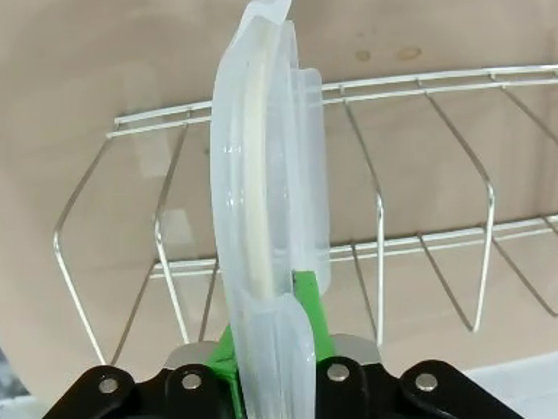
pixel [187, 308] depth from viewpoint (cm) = 31.1
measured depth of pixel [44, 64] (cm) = 23.9
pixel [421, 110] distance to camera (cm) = 25.1
